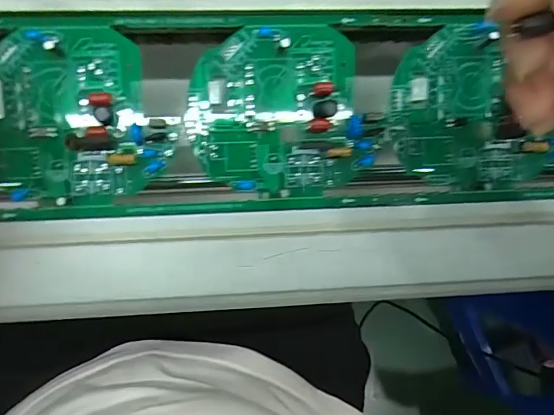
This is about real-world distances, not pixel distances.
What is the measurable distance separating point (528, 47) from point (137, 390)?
29.3 centimetres

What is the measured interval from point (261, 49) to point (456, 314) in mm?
844

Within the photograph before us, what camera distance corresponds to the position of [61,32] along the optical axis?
0.196 metres

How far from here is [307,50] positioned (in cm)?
21.4

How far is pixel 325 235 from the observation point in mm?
214

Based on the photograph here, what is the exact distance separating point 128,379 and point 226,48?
237 millimetres

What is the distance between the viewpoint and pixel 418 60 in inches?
8.78

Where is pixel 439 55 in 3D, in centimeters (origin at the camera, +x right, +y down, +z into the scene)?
(8.2, -7.7, 22.3)

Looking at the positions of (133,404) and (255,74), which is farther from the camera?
(133,404)

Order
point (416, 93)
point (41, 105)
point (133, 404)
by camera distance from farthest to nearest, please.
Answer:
1. point (133, 404)
2. point (416, 93)
3. point (41, 105)

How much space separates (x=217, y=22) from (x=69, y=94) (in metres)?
0.079

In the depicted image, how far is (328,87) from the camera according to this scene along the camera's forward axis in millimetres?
209

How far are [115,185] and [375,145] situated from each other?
5.25 inches

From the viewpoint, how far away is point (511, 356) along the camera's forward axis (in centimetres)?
112.3

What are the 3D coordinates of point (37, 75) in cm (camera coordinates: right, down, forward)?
(-11.4, -6.3, 19.6)

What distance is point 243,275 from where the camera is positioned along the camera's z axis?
209 mm

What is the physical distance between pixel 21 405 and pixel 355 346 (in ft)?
0.997

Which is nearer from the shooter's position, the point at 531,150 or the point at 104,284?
the point at 104,284

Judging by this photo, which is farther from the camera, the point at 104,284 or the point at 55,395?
the point at 55,395

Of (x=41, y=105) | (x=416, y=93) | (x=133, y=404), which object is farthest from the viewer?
(x=133, y=404)

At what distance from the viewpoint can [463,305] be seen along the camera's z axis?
87.7cm

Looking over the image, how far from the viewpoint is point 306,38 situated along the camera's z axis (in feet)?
0.699

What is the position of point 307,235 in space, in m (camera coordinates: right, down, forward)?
(0.015, 0.014, 0.213)
